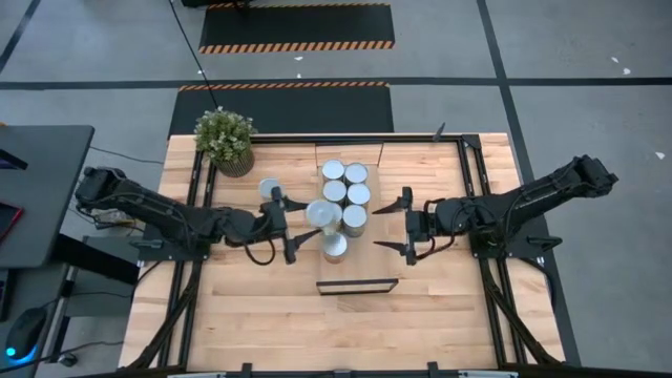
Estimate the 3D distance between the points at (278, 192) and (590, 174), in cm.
68.6
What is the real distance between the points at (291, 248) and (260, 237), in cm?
7.2
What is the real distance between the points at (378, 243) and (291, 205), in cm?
22.5
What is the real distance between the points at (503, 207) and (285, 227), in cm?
47.4
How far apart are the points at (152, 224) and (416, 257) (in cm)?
64.4
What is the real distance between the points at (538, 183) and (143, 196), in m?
0.83
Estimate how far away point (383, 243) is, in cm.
79.2
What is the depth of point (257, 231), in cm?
74.9
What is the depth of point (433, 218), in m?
0.76
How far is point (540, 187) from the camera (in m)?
0.71
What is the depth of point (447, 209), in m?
0.68
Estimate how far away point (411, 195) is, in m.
0.78
